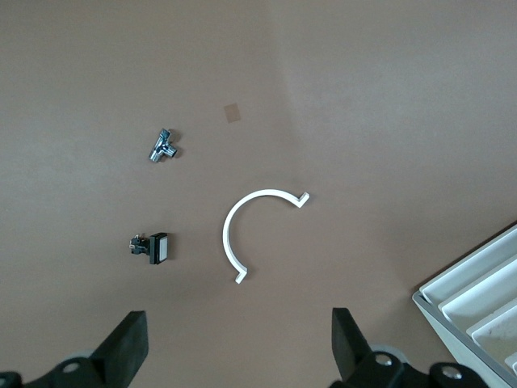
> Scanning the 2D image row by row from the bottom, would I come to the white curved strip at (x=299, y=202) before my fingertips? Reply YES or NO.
NO.
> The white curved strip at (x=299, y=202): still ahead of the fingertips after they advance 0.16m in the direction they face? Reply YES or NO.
YES.
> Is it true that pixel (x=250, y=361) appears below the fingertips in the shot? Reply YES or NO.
YES.
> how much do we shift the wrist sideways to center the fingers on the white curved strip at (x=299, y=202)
Right: 7.4cm.
